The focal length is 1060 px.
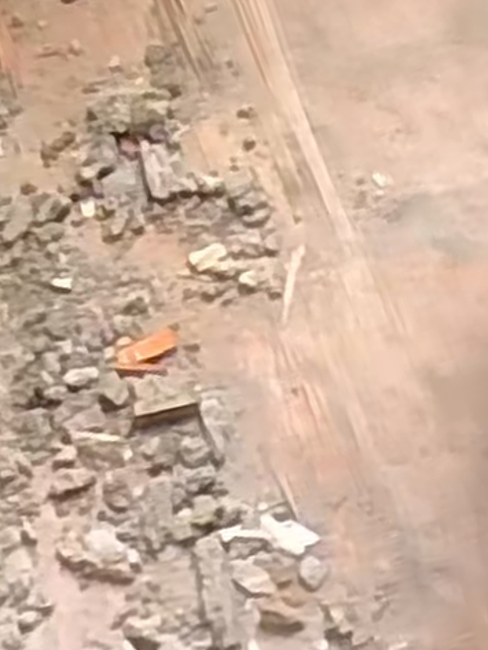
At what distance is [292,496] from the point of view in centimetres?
48.9

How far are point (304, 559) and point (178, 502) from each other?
2.41 inches

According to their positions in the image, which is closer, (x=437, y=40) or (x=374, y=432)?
(x=374, y=432)

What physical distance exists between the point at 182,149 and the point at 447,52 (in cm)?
15.3

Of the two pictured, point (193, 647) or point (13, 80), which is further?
point (13, 80)

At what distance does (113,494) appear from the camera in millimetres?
496

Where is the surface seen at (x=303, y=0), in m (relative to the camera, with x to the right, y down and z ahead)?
(0.033, -0.182, 0.581)

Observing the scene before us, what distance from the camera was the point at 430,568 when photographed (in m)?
0.467

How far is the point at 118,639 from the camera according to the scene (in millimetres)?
478

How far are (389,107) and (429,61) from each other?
3.8cm

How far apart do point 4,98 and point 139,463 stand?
22.1 centimetres

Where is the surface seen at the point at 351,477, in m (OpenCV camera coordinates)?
(0.049, 0.068, 0.490)

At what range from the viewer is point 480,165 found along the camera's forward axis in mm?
535

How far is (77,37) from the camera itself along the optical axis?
1.939 feet

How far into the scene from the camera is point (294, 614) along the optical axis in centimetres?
47.0

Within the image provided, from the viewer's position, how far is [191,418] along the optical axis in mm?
503

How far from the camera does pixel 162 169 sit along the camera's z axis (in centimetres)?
54.7

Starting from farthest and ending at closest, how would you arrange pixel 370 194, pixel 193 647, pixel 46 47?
pixel 46 47
pixel 370 194
pixel 193 647

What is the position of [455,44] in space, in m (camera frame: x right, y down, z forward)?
(0.115, -0.153, 0.561)

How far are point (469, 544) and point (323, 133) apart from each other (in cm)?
21.6

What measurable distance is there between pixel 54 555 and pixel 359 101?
0.267 metres

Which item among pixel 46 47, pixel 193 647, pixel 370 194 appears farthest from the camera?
pixel 46 47
